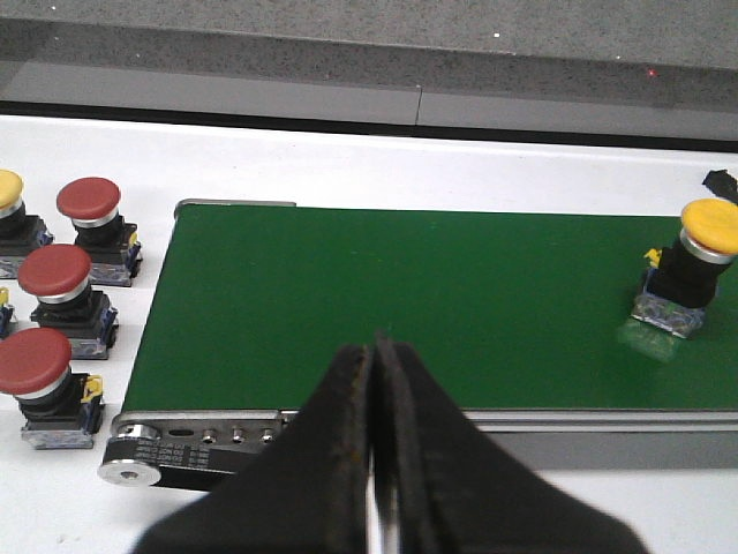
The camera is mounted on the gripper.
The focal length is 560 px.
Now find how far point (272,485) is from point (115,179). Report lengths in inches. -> I'd say 18.7 inches.
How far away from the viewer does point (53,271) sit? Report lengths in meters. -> Maybe 0.317 meters.
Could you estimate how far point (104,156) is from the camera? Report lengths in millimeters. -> About 503 millimeters.
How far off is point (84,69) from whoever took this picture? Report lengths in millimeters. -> About 511 millimeters from the camera.
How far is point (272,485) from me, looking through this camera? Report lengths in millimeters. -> It's 66 millimeters away.
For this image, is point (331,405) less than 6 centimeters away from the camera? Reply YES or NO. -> NO.
